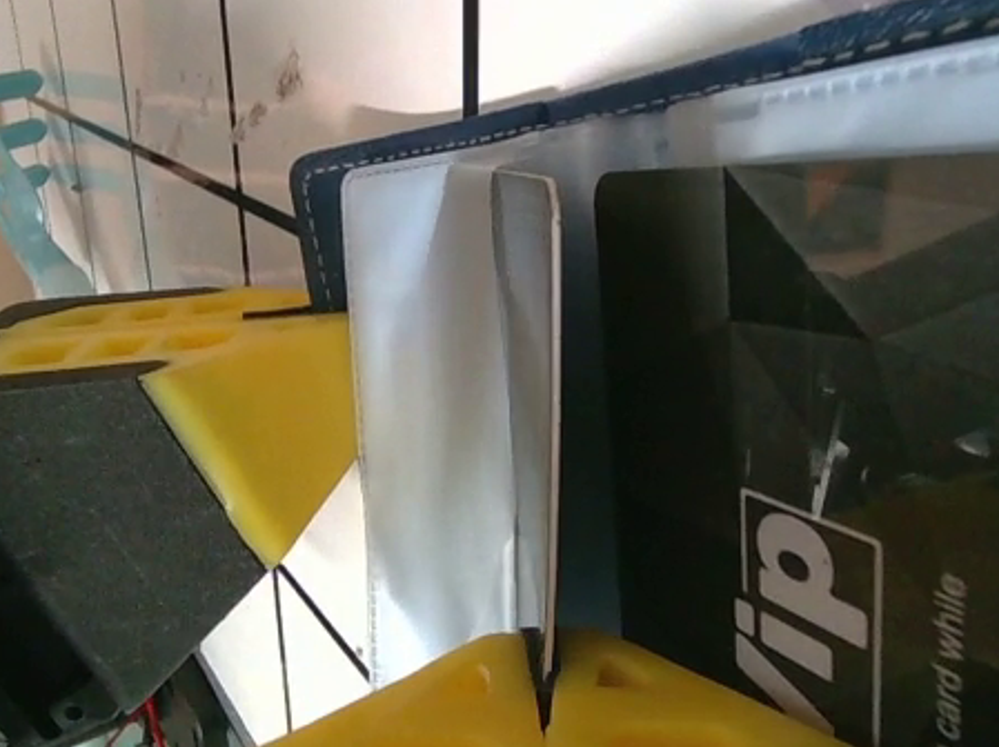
From the lens, the black card seen at (928, 530) is about 0.064 m away.
In the eye-in-hand camera, the up/down gap between the gripper's aim and the black card seen at (928, 530) is 0.033 m up.
Measured left/right from the fingertips, the black card seen at (928, 530) sits 0.027 m to the right.
